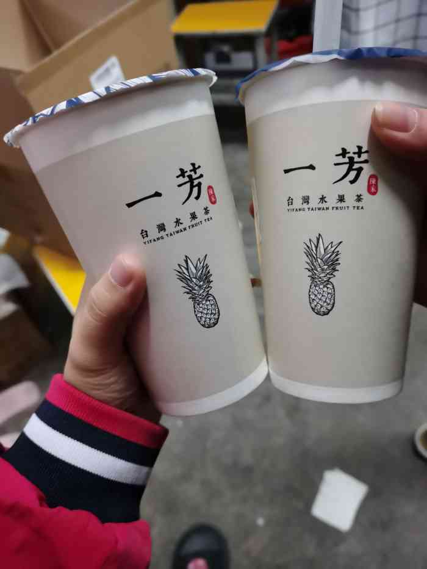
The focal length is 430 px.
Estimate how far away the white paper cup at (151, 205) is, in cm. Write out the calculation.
Edges: (115, 83), (175, 415)
Physical size ≈ 15.9 cm
Size in pixels = √((175 - 115)² + (415 - 83)²) = 337 px
Distance = focal length · physical size / size in pixels = 430 · 15.9 / 337 = 20.3 cm
